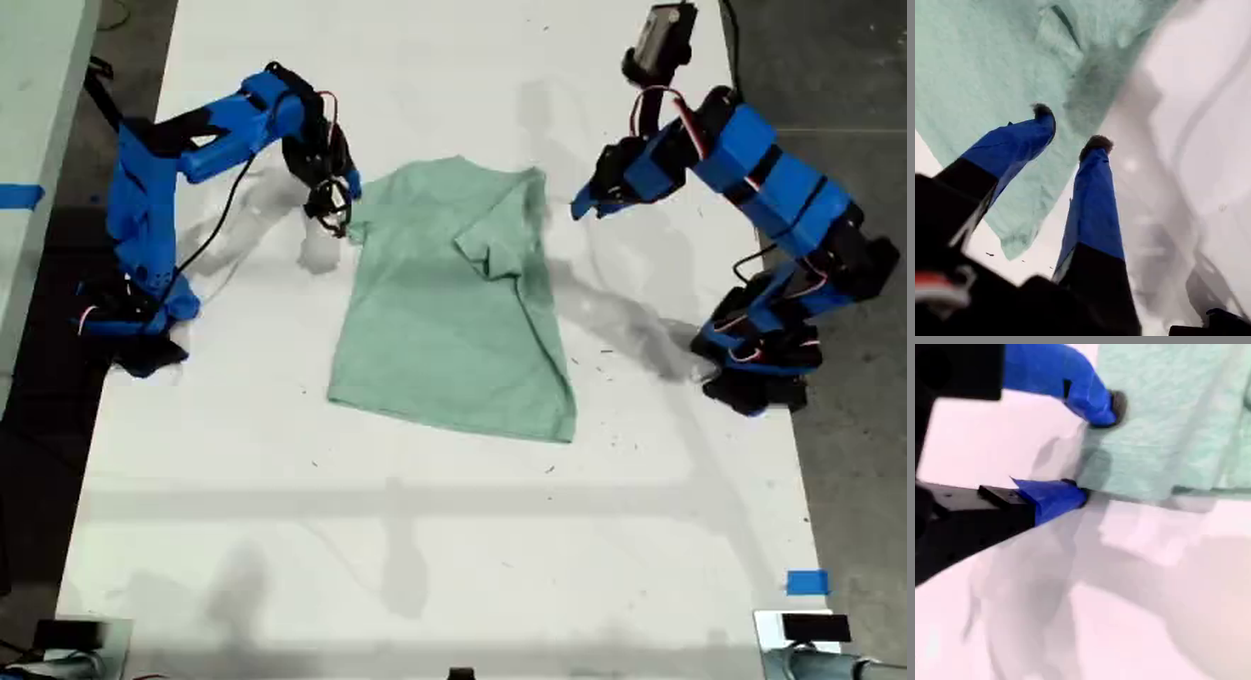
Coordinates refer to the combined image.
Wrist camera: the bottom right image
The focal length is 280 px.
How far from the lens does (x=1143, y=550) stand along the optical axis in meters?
0.081

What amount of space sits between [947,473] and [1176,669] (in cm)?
14.1

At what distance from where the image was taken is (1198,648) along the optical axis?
0.072 meters

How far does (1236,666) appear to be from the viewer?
0.066 m

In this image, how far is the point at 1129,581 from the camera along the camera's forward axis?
0.085 meters

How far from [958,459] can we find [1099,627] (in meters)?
0.110

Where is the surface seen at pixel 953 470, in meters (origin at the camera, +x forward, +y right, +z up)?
(0.148, -0.068, 0.022)

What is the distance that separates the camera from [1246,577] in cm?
6.4

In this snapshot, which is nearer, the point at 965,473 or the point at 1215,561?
the point at 1215,561

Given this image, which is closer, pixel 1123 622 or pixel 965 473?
pixel 1123 622

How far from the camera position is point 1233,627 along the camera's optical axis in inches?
2.59

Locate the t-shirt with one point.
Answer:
(1189, 414)

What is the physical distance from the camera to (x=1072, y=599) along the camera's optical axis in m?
0.099

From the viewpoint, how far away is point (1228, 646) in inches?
2.63

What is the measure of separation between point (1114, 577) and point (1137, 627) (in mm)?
16

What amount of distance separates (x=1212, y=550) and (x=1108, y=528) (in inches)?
1.28

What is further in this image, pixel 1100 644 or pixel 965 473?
pixel 965 473

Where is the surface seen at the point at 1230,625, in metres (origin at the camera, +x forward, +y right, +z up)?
(0.066, 0.037, -0.028)
